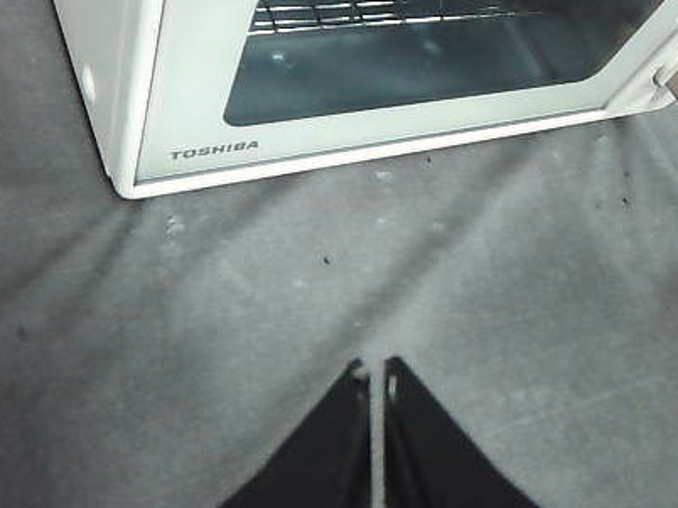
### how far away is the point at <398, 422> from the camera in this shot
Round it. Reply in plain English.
I'd estimate 4 inches.

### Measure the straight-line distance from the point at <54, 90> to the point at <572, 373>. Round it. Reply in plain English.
Best guess: 12 inches.

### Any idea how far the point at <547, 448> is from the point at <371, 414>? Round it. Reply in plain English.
approx 12 inches

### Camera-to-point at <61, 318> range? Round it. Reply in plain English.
About 14 inches.

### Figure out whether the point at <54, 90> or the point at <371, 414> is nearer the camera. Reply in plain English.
The nearer one is the point at <371, 414>.

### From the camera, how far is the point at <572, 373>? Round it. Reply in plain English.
16 inches, roughly.

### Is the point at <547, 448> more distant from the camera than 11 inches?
yes

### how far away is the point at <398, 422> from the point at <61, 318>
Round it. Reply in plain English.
It's about 11 inches.

